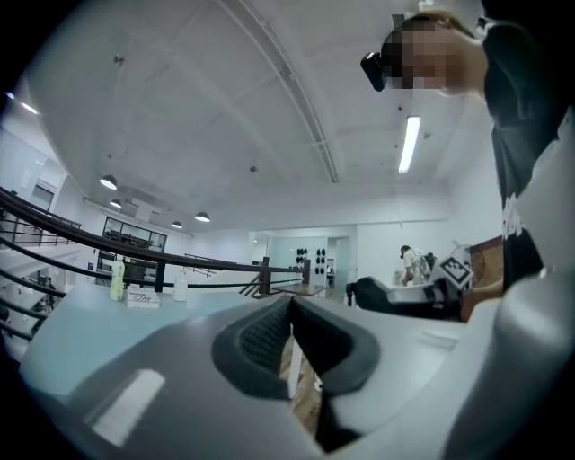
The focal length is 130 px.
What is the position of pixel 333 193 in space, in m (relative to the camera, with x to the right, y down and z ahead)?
(1.222, -1.046, 3.765)

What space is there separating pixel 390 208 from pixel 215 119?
4.57 meters

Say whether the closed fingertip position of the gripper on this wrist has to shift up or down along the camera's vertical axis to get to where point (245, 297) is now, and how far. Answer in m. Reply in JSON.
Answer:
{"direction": "down", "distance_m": 0.547}

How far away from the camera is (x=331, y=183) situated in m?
3.87

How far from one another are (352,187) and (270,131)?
2.58 m

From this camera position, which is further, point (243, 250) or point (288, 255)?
point (288, 255)

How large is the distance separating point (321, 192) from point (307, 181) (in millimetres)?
651

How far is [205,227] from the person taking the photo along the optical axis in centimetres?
578.4

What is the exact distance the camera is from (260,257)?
20.413ft

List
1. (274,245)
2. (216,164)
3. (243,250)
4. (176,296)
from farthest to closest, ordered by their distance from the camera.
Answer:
(274,245), (243,250), (216,164), (176,296)

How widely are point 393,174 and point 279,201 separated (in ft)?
11.51

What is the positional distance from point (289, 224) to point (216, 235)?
11.874 ft

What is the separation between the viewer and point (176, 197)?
15.613ft

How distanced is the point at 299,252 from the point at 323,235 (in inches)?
51.48

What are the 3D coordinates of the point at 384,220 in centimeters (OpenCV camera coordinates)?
(232.6, -22.7, 299.5)

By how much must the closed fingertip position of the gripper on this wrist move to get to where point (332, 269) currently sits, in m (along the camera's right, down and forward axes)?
(1.691, 1.607, 5.222)

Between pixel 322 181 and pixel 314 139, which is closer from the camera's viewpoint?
pixel 314 139

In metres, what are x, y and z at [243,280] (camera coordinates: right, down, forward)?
(-1.321, 1.423, 3.530)

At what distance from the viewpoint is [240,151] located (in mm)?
3098

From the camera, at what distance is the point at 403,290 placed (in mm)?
167

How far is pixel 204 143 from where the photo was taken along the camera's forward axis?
2764 millimetres

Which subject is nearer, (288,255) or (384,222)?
(384,222)

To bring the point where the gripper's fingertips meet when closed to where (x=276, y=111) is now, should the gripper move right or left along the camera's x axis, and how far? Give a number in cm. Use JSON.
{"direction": "left", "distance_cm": 29.8}

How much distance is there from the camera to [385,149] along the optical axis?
95.35 inches

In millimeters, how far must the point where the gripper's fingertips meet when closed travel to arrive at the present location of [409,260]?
2627

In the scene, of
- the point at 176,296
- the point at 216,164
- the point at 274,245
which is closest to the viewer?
the point at 176,296

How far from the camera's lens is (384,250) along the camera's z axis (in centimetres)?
291.1
